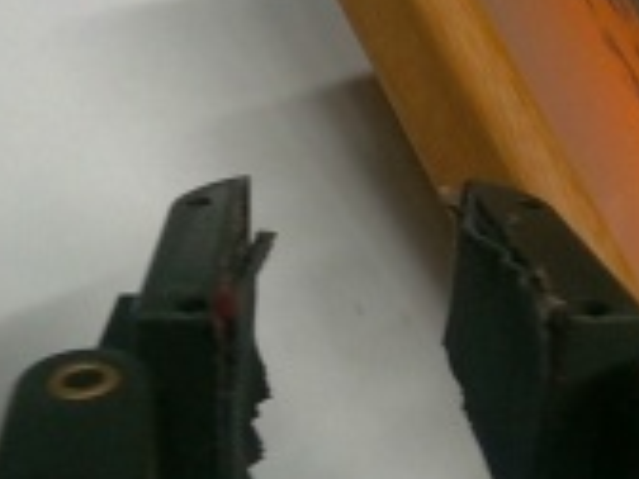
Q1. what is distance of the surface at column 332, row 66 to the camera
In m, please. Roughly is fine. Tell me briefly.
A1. The range from the camera to the surface at column 332, row 66 is 0.20 m.

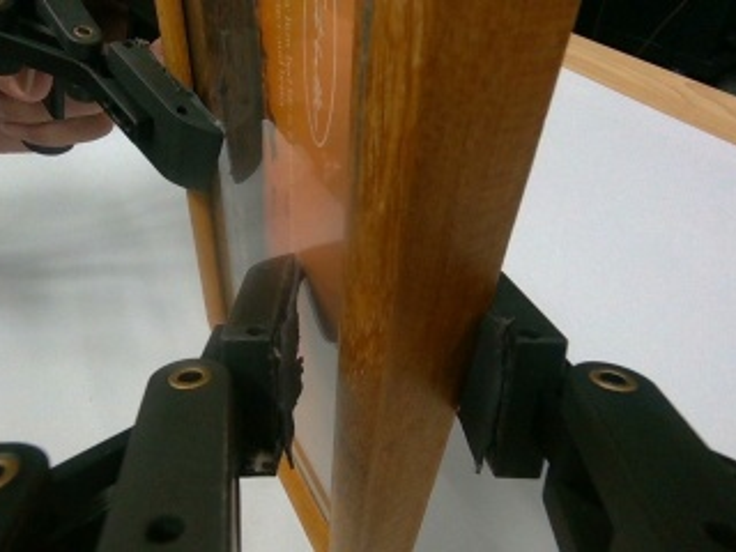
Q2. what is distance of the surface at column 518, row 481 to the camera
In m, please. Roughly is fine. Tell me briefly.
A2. The range from the camera to the surface at column 518, row 481 is 0.21 m.

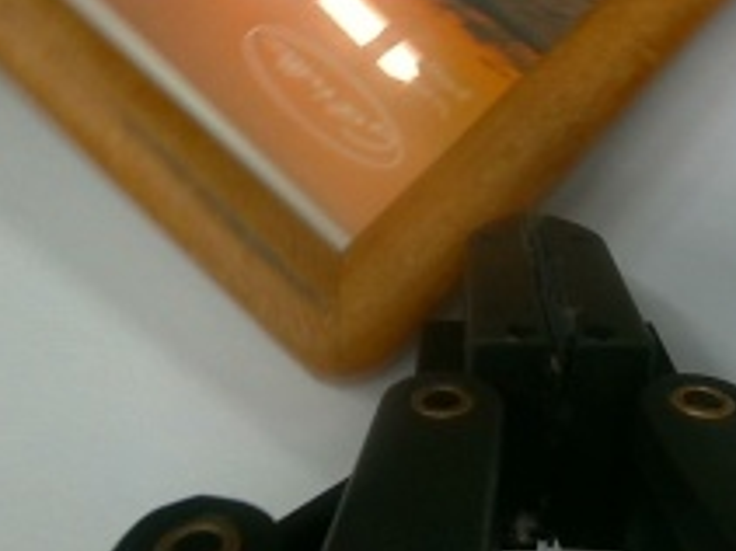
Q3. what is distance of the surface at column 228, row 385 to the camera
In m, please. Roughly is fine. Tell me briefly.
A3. The range from the camera to the surface at column 228, row 385 is 0.12 m.

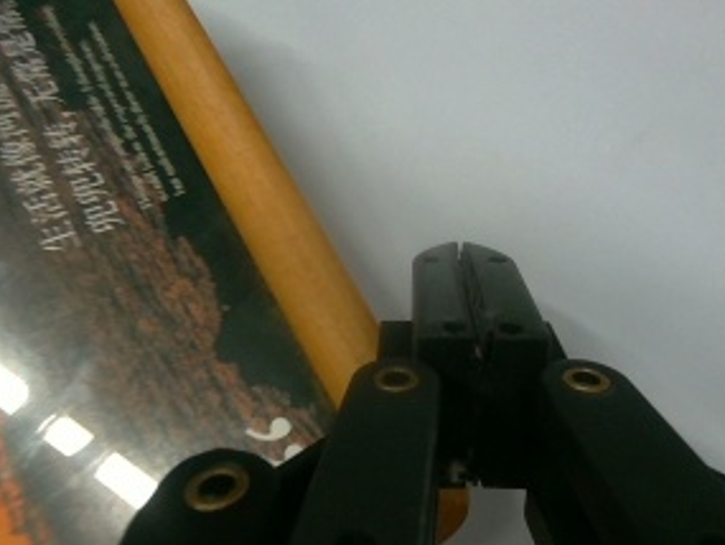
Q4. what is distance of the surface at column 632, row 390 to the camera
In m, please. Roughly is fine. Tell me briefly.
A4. The range from the camera to the surface at column 632, row 390 is 0.07 m.

